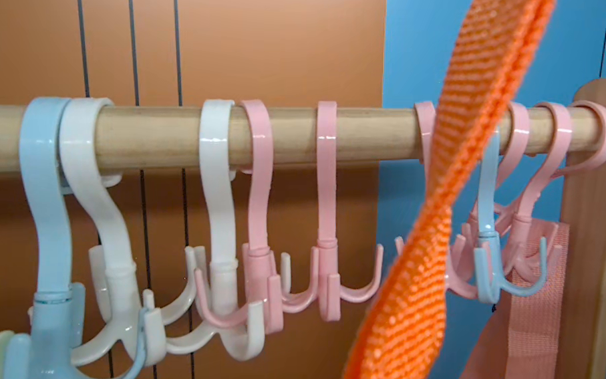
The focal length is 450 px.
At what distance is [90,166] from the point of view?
0.669 feet

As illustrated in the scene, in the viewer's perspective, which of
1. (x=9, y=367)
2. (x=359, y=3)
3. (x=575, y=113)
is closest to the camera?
(x=9, y=367)

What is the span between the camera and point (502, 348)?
0.366 m

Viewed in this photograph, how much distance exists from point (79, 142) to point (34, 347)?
85mm

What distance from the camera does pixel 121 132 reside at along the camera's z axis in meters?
0.207

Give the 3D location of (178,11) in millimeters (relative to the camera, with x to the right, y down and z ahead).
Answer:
(-106, -146, 400)

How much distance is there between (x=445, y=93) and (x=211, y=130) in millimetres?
151

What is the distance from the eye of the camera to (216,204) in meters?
0.233

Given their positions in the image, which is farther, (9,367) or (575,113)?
(575,113)

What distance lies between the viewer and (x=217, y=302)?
248mm

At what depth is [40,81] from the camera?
38.8cm

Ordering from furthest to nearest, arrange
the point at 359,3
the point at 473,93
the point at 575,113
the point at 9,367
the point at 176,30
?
the point at 359,3 → the point at 176,30 → the point at 575,113 → the point at 9,367 → the point at 473,93

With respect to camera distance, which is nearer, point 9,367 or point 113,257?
point 9,367

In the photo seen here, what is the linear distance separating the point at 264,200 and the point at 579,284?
0.244 m

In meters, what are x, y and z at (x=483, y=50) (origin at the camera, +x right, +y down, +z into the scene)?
(0.030, -0.021, 0.069)

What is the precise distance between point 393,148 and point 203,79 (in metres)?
0.238

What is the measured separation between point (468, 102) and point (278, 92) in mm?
380

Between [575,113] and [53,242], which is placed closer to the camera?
[53,242]

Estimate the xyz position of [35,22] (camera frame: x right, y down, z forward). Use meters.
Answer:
(-0.208, -0.124, 0.378)

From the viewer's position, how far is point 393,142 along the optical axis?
237mm

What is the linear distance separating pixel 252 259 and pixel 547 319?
23.2 cm

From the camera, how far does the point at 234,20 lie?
1.353 ft

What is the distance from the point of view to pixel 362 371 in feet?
0.230
